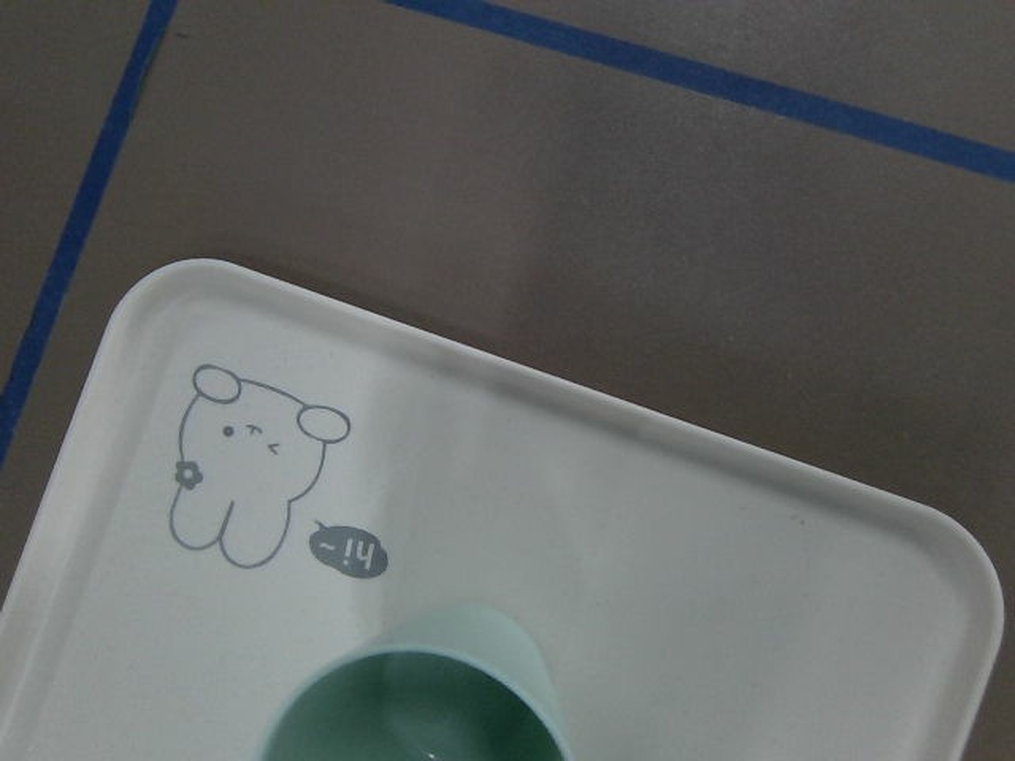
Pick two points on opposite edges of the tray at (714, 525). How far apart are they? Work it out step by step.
Actual size ~ 30.2 cm
Edge pixels: (38, 510), (931, 510)
Size in pixels = 931 - 38 = 893 px
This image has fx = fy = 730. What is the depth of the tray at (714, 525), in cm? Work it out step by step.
Distance from the camera = focal length * actual size / size in pixels = 730 * 30.2 / 893 = 24.7 cm
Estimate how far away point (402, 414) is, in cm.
25.4
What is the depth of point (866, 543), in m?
0.239
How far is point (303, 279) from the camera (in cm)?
26.3
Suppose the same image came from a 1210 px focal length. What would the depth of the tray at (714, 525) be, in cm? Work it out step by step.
Distance from the camera = focal length * actual size / size in pixels = 1210 * 30.2 / 893 = 40.9 cm
